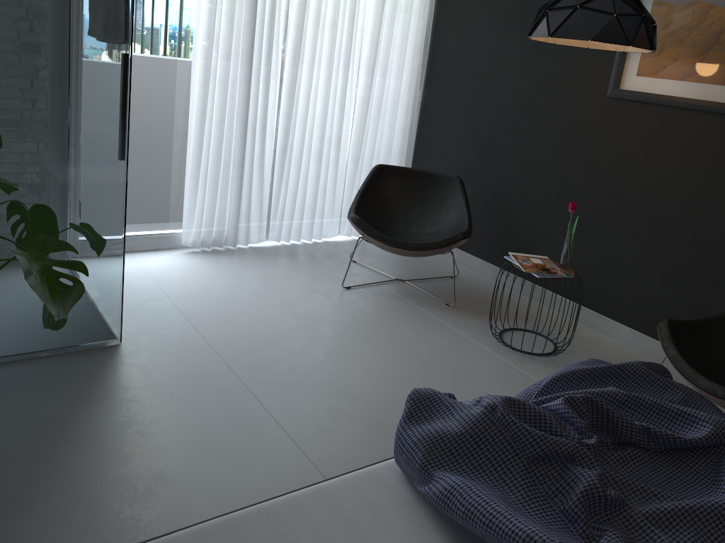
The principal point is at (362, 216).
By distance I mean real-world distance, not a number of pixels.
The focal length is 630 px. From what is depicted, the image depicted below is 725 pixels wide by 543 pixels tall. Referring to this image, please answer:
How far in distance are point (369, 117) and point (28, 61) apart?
2.65m

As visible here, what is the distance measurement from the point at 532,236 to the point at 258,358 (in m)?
2.05

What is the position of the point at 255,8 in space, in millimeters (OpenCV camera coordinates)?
(-658, -1280, 3862)

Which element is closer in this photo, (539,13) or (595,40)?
(595,40)

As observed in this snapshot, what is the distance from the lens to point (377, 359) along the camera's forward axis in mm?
2976

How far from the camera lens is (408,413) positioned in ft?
4.91

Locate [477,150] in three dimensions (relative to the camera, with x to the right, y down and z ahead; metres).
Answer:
(0.81, -0.46, 4.41)

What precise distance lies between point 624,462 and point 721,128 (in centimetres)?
221

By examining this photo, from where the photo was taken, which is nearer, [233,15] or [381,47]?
[233,15]

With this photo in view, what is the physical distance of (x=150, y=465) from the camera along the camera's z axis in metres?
2.05

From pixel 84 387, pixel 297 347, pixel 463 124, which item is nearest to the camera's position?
pixel 84 387

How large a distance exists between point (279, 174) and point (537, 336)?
201 centimetres

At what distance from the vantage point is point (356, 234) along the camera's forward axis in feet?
16.0

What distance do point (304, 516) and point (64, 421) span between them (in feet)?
4.30

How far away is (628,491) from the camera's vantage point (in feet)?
4.56

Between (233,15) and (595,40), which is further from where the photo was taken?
(233,15)

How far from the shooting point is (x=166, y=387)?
2.52 metres

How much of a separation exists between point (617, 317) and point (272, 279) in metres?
2.03

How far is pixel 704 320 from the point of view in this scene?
2.77 meters

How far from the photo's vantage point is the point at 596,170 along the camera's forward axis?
3646 mm

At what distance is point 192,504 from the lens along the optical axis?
1909mm

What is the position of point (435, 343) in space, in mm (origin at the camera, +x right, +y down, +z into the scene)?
(375, 659, 3230)

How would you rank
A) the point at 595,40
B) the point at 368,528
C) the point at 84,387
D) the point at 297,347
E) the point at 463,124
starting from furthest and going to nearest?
1. the point at 463,124
2. the point at 297,347
3. the point at 595,40
4. the point at 84,387
5. the point at 368,528
